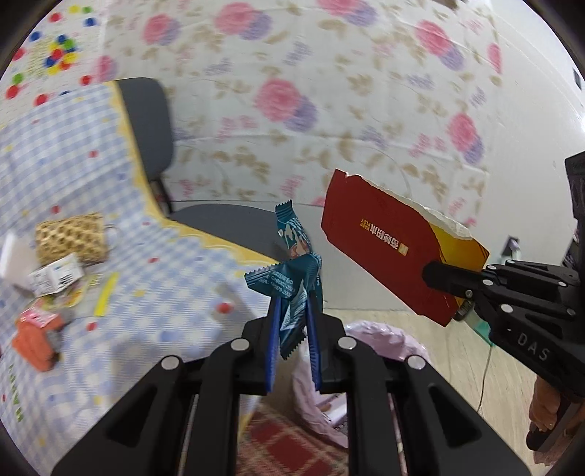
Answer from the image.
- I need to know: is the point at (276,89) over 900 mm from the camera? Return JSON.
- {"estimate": false}
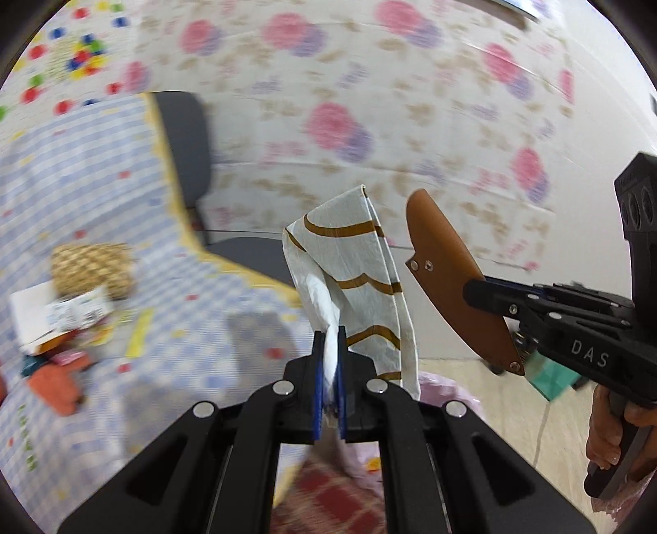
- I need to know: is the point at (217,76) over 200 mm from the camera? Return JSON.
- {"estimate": true}
